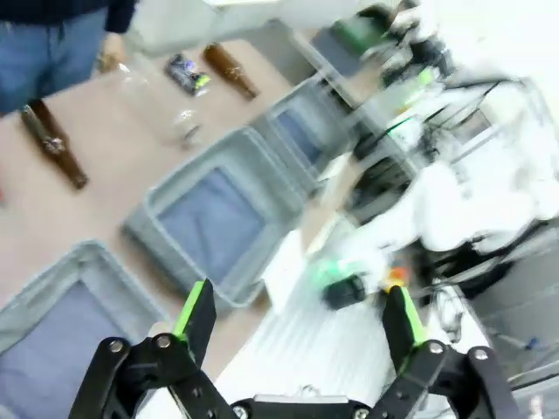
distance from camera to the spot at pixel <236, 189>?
644 mm
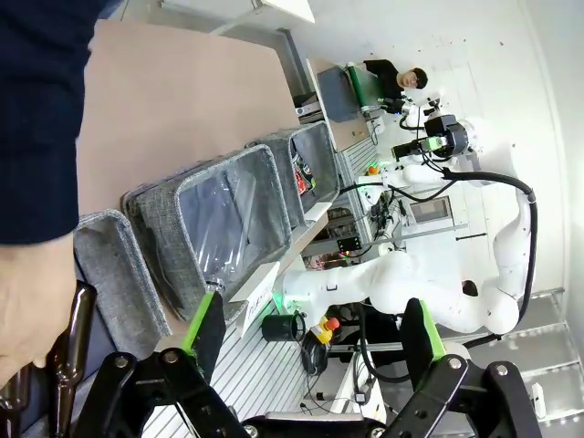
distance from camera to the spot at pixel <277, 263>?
627 mm
